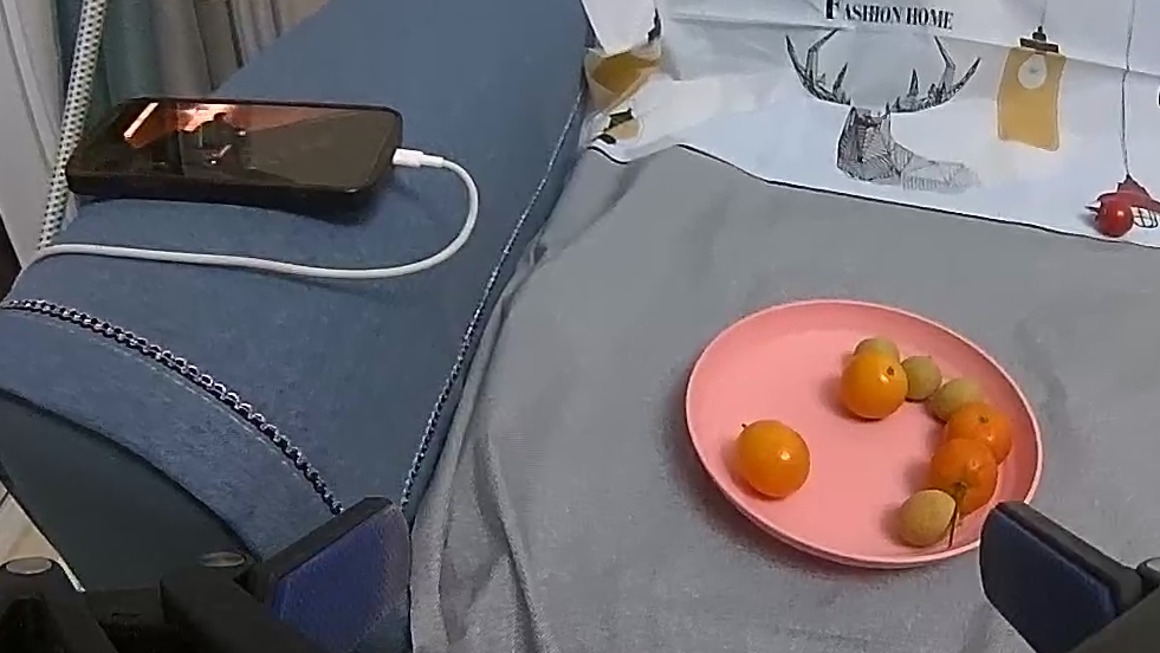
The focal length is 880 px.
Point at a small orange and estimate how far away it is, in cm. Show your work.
Location: (772, 457)
Endpoints: (737, 441), (807, 476)
Size in the image = √((807 − 737)² + (476 − 441)²) = 78 px
True size ≈ 4.0 cm
Depth = focal length × true size / size in the image = 880 × 4.0 / 78 = 45.1 cm
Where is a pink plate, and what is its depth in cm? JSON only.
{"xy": [779, 361], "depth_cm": 52.3}
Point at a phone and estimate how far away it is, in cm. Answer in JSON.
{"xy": [319, 157], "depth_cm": 37.0}
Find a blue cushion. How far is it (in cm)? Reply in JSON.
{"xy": [280, 399], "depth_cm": 30.0}
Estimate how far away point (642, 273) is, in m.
0.583
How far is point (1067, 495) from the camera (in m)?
0.459
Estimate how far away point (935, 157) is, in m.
0.748
